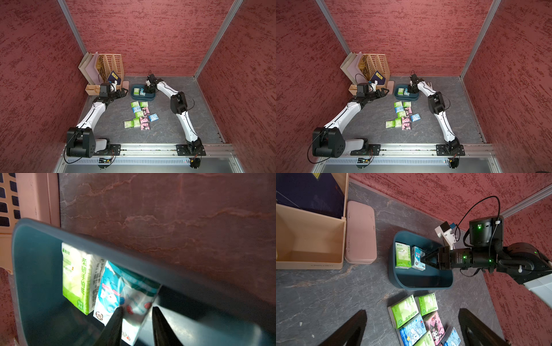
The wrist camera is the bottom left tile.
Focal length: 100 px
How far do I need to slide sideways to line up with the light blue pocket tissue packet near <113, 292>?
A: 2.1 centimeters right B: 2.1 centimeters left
B: 2.1 centimeters left
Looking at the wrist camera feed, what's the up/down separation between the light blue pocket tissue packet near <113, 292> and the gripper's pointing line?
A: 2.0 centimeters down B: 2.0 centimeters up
B: 2.0 centimeters up
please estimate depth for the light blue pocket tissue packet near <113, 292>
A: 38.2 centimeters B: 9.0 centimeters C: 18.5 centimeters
B: 9.0 centimeters
